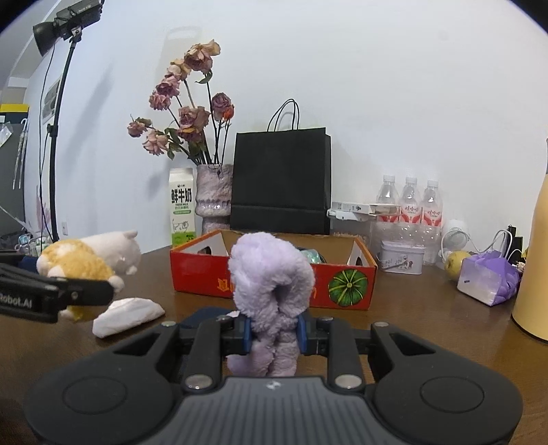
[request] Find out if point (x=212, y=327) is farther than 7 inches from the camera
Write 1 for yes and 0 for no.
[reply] 0
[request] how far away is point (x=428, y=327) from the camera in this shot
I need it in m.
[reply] 0.30 meters
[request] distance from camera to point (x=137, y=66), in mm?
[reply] 823 millimeters
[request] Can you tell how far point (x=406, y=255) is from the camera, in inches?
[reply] 21 inches
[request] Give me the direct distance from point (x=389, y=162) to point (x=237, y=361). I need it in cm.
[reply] 66 centimeters
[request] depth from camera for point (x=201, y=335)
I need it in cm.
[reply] 8 centimeters
